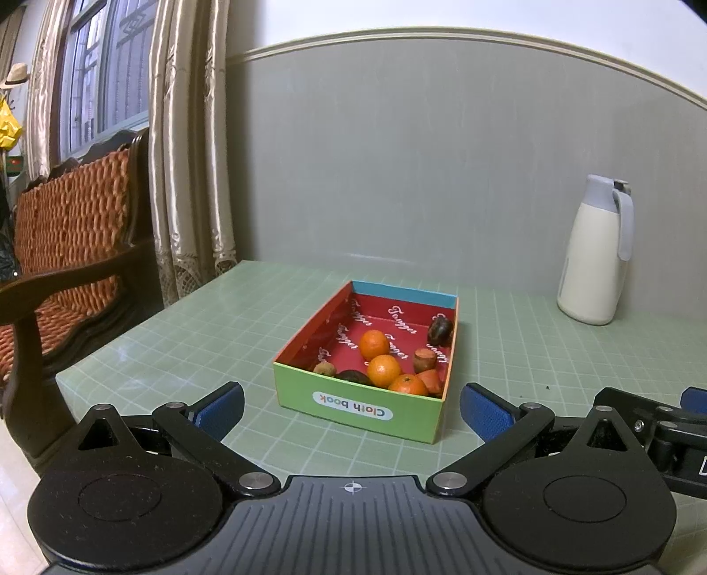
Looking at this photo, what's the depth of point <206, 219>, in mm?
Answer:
755 mm
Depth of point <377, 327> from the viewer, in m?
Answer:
0.493 m
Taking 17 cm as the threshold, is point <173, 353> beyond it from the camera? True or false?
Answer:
true
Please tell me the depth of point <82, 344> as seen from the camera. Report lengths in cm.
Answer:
61.6 cm
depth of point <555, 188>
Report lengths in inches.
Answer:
21.4 in
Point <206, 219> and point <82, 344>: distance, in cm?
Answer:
46.0 cm
